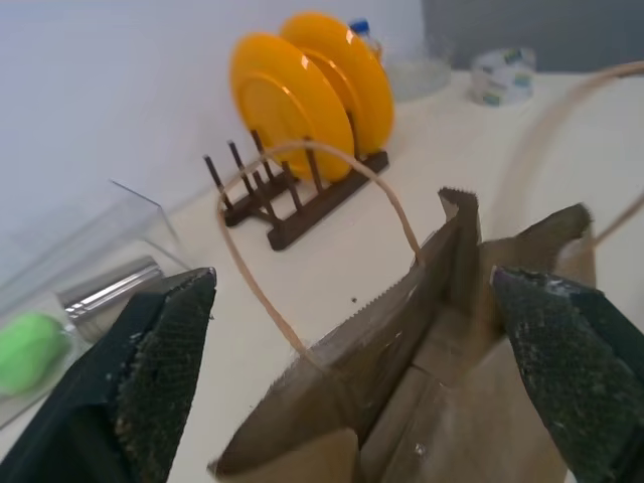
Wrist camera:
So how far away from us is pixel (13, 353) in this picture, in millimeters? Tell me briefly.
Pixel (13, 353) lies at roughly 364 mm from the camera.
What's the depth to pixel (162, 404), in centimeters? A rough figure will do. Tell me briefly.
The distance from the camera to pixel (162, 404) is 7 cm.
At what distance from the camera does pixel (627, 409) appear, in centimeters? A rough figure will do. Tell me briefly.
Measured from the camera, pixel (627, 409) is 6 cm away.
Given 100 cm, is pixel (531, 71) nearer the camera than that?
yes
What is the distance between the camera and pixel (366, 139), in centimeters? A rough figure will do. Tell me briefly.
Pixel (366, 139) sits 47 cm from the camera.
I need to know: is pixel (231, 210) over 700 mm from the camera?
no
